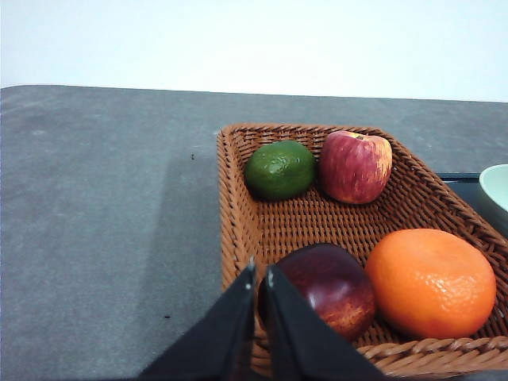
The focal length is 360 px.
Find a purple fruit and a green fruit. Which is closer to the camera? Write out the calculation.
Purple fruit: pixel (329, 288), depth: about 19.8 cm
Green fruit: pixel (279, 168), depth: about 33.9 cm
Compare the depths: 19.8 < 33.9
Closer to the camera: purple fruit
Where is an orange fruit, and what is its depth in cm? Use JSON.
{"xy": [430, 281], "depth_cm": 21.1}
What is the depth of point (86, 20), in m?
0.62
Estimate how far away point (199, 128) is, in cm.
55.2
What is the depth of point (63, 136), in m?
0.49
